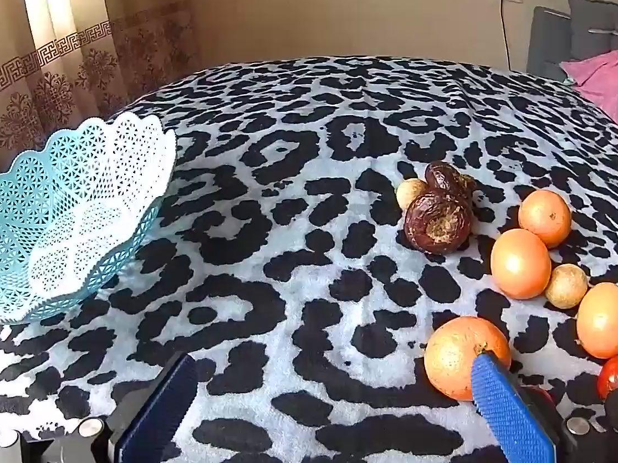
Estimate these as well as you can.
What's the grasp width for the dark wrinkled fruit at (438,218)? Use millimetres.
39mm
camera to the turquoise lattice basket at (71,213) distance pls
Use millimetres.
234mm
What's the length of the vector from the dark wrinkled fruit at (438,218) to the orange at (453,348)? Use millimetres.
83mm
Which one is less deep in the scene, the orange at (453,348) or the dark wrinkled fruit at (438,218)?
The orange
